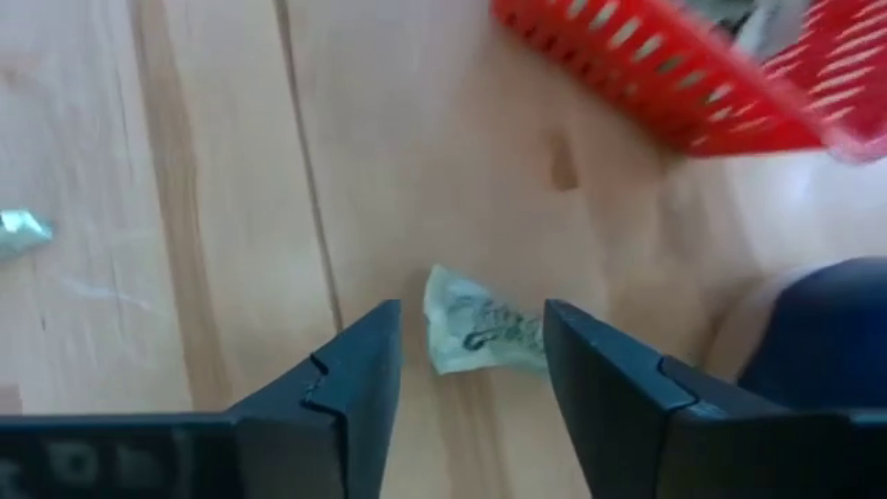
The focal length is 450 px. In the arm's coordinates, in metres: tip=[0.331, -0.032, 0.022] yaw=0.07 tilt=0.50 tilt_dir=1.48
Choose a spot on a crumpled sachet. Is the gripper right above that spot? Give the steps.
Crumpled sachet: pixel (480, 337)
Going straight down, the gripper lands at: (468, 320)
Offset right in the image ≈ 0.003 m
Offset up in the image ≈ -0.005 m
Image right, in the arm's axes = (cos(yaw), sin(yaw)) = (cos(0.07), sin(0.07)) = (0.998, 0.070)
Image up, in the arm's axes = (-sin(yaw), cos(yaw)) = (-0.070, 0.998)
Move = offset right * image right + offset up * image up = 0.003 * (0.998, 0.070) + (-0.005) * (-0.070, 0.998) = (0.003, -0.005) m
New position = tip + move = (0.331, -0.032) + (0.003, -0.005) = (0.334, -0.037) m
Distance to move = sqrt(0.003^2 + (-0.005)^2) = 0.006 m
Lined up (within 0.02 m)? 0.006 < 0.02, so yes
